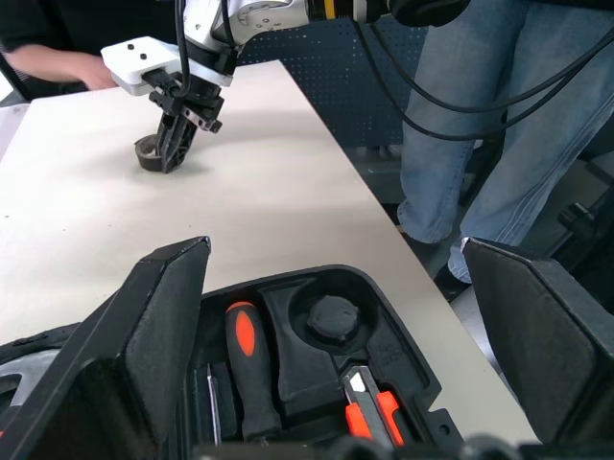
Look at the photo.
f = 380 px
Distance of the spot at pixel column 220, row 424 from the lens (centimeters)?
It's about 20.5 centimeters away.

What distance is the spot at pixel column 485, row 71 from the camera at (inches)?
Approximately 27.6 inches.

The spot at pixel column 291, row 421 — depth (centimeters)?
I'd say 20.8 centimeters.

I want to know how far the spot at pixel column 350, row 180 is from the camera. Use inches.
About 14.9 inches.

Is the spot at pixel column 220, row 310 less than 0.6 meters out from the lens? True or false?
true

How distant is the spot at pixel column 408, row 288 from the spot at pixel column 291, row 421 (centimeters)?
Estimated: 12.4 centimeters.

